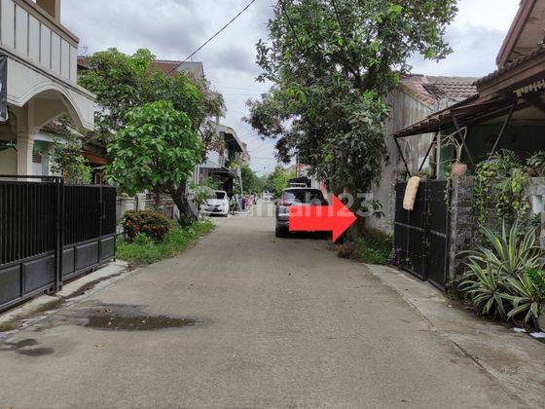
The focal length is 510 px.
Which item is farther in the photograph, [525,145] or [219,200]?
[219,200]

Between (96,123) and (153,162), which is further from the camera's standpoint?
(96,123)

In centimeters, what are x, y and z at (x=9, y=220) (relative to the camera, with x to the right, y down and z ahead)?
(-329, 20, 643)

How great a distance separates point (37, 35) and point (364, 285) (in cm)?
741

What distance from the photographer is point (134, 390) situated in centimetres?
404

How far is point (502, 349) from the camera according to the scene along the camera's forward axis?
530cm

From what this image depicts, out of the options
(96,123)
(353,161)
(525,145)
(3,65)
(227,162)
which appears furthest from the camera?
(227,162)

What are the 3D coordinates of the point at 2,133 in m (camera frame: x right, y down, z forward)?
(-5.70, -1.49, 10.86)

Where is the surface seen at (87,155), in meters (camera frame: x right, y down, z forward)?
(-6.37, -1.69, 17.65)

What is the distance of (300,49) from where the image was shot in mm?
13771

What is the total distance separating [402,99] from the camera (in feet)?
47.8

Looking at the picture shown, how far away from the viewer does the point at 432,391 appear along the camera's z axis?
4.13 m

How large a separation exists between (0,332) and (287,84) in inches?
438

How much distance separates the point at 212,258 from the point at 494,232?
6.83 m

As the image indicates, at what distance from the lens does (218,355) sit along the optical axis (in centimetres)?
493

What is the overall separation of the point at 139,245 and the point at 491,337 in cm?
912

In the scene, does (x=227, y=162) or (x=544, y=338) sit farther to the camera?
(x=227, y=162)

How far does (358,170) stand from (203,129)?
425 inches

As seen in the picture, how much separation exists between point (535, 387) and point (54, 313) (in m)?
5.50

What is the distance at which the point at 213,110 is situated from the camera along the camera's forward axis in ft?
69.2

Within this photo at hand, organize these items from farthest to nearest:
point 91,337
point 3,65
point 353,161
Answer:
point 353,161 → point 3,65 → point 91,337

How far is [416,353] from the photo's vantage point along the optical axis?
16.9 ft

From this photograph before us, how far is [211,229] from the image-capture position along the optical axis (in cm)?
2124
